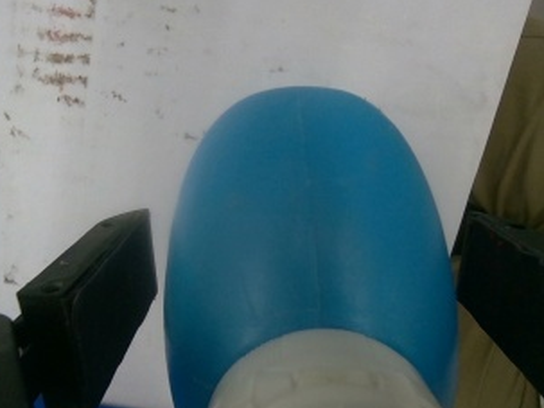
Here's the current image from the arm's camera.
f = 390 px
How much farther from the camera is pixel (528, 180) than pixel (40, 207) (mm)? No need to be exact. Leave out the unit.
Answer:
115
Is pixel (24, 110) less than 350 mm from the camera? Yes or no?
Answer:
yes
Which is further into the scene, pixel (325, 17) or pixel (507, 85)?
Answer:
pixel (507, 85)
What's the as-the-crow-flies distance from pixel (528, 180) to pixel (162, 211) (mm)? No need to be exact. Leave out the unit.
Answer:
308
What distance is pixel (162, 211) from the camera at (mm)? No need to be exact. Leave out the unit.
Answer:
222
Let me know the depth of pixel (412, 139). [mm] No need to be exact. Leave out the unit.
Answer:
214
